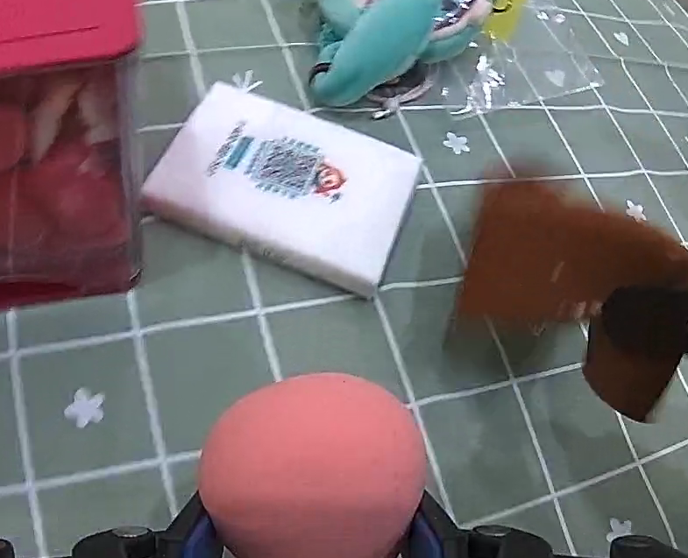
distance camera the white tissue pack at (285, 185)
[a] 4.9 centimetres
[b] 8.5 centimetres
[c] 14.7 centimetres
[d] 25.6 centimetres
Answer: [d] 25.6 centimetres
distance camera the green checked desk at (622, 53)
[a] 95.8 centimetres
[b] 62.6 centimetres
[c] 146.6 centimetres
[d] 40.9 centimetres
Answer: [d] 40.9 centimetres
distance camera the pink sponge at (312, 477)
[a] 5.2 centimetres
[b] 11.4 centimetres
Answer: [b] 11.4 centimetres
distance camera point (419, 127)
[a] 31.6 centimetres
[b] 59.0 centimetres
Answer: [a] 31.6 centimetres
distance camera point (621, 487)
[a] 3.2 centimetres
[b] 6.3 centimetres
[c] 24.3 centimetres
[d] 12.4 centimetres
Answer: [c] 24.3 centimetres
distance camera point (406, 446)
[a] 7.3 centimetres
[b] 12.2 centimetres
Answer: [b] 12.2 centimetres
